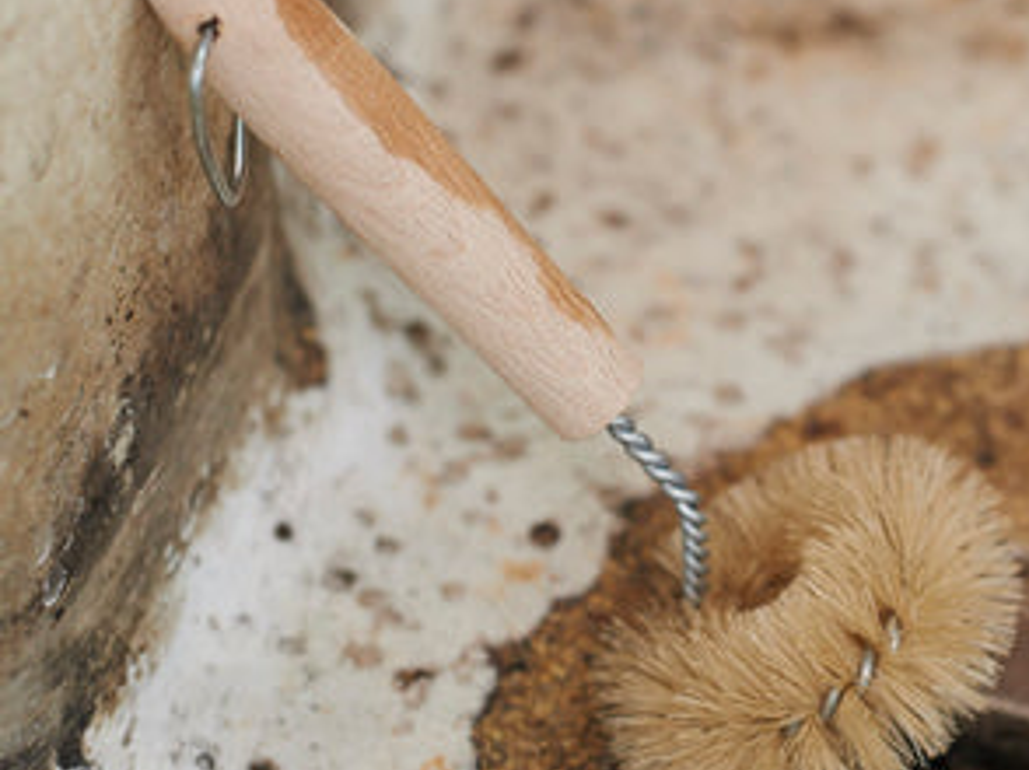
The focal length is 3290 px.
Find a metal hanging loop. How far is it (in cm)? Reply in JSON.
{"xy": [204, 141], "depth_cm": 48.1}
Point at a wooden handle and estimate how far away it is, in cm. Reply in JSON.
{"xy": [390, 176], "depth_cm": 48.5}
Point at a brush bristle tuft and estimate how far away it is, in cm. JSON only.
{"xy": [817, 642], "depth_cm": 50.2}
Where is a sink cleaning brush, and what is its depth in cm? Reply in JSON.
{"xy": [775, 565], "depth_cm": 52.6}
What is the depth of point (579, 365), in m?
0.496
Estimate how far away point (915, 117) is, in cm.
65.0
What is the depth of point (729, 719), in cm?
50.1
